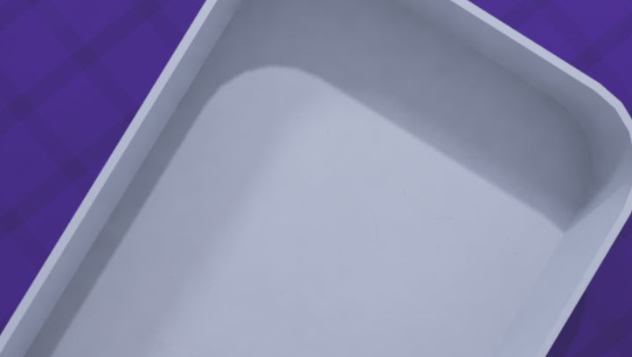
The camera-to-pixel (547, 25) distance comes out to 26 centimeters.
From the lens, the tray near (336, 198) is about 25 centimeters away.
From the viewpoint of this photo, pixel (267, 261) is 25 centimeters away.
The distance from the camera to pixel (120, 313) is 25 centimeters.
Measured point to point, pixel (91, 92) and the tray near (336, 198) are 10 centimeters apart.
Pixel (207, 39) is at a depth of 24 centimeters.
